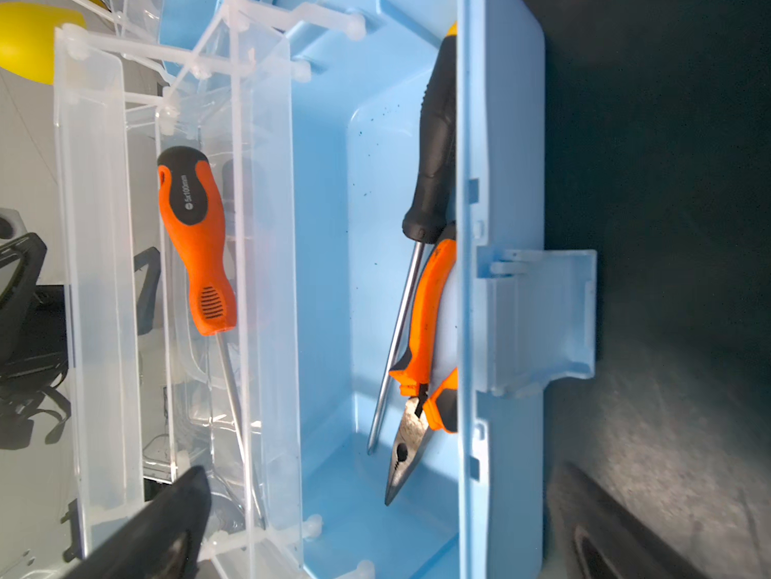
- Please estimate the fingertips' distance from the yellow-and-black screwdriver located at 425,221. Roughly is fine.
- Something like 12 cm.
